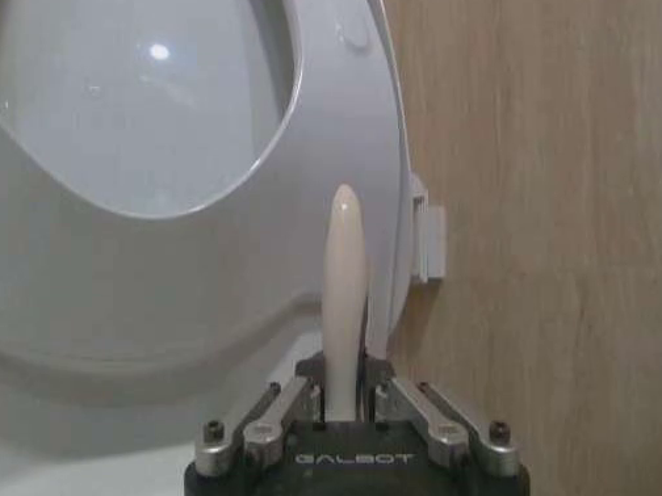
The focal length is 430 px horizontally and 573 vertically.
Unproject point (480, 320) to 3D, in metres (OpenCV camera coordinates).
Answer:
(0.204, 0.075, 0.588)

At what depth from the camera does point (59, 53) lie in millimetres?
297

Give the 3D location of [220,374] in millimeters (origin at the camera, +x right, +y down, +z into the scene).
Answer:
(-78, 66, 297)

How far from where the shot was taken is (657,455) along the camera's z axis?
41.4 centimetres

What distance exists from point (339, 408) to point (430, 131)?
1.897ft

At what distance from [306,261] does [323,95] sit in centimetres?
9.0

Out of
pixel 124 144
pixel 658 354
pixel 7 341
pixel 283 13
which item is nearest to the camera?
pixel 7 341

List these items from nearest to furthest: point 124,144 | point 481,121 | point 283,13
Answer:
point 124,144, point 283,13, point 481,121

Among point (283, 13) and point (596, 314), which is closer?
point (283, 13)

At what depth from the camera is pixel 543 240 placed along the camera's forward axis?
1.689 feet

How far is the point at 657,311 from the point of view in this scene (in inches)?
16.28

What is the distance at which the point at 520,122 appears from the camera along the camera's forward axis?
0.558 m

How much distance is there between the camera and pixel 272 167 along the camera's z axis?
279 mm

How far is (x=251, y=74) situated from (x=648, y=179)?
39.4 cm

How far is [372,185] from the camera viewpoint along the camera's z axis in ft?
1.040

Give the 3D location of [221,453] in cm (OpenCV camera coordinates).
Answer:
(-3.1, 4.3, 11.9)

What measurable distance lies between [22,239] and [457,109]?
0.580 meters

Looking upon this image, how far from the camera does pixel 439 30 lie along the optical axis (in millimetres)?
700

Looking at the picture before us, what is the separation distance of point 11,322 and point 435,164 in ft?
1.904

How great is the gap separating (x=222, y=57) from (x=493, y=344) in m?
0.430

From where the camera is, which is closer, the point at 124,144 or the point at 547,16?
the point at 124,144

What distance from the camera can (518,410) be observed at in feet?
1.747

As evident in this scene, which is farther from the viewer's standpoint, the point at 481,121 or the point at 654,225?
the point at 481,121
